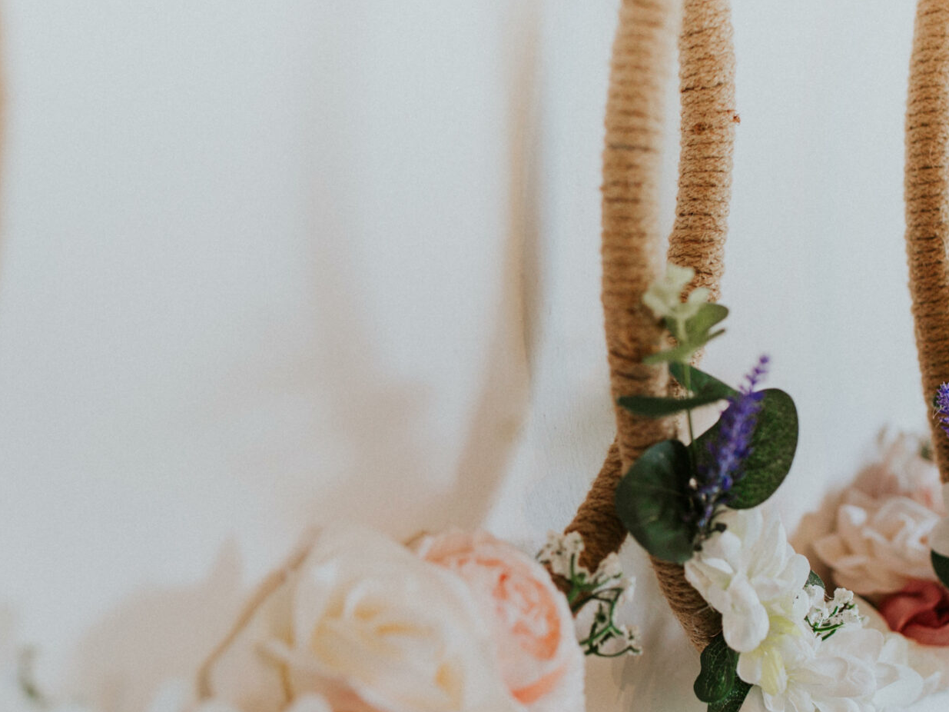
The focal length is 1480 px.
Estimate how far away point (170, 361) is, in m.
0.39
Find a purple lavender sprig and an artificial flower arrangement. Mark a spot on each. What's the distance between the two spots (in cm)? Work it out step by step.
Purple lavender sprig: at (731, 445), depth ≈ 42.1 cm
Artificial flower arrangement: at (756, 581), depth ≈ 43.2 cm
Difference in the image plane ≈ 4.1 cm
Depth difference = 43.2 − 42.1 = 1.1 cm
Distance = √(difference in the image plane² + depth difference²) = √(4.1² + 1.1²) = 4.2 cm
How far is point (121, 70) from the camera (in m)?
0.38
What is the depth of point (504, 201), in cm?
45.2
